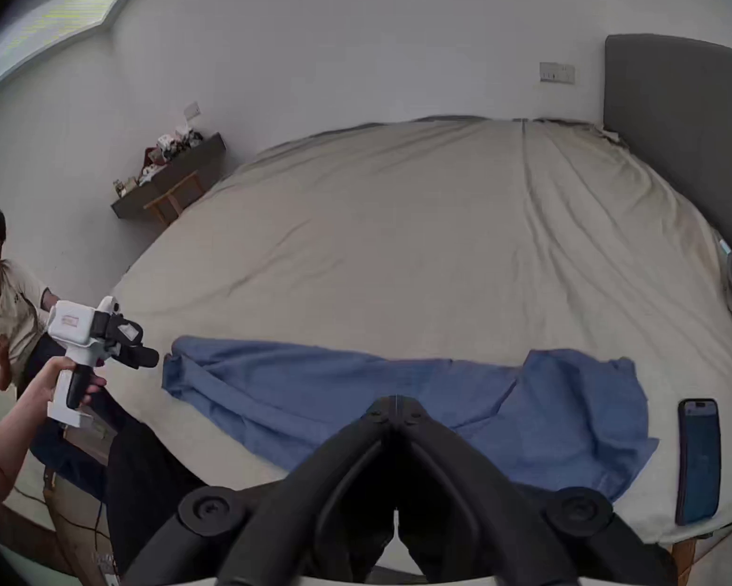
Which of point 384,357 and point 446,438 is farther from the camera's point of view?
point 384,357

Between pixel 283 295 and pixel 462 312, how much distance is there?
297 mm

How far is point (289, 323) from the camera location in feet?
1.34

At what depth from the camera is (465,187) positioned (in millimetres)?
565

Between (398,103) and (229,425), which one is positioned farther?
(398,103)

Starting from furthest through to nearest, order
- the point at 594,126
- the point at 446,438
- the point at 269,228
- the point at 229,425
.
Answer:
the point at 594,126, the point at 269,228, the point at 229,425, the point at 446,438

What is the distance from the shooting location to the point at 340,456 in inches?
2.77

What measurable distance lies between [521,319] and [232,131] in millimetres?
1941

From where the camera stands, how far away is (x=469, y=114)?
1.05 metres

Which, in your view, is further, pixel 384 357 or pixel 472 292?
pixel 472 292

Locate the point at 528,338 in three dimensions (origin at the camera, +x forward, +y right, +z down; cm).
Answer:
(28.5, 19.9, 5.7)

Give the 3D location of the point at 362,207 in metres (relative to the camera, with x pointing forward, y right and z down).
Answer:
(0.607, -0.010, -0.201)

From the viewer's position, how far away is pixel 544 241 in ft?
1.27

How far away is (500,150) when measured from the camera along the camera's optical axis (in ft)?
2.29

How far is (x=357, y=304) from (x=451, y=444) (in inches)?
13.08

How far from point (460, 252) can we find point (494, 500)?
1.351 ft

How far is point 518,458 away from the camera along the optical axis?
19.1 cm

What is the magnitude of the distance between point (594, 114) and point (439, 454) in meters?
1.57

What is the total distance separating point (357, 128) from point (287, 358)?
130.2 cm

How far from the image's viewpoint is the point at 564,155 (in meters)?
0.61

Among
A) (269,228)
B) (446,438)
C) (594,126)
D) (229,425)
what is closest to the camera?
(446,438)

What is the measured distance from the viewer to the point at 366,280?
42.9 centimetres

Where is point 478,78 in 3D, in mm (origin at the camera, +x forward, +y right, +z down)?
(899, 490, -997)
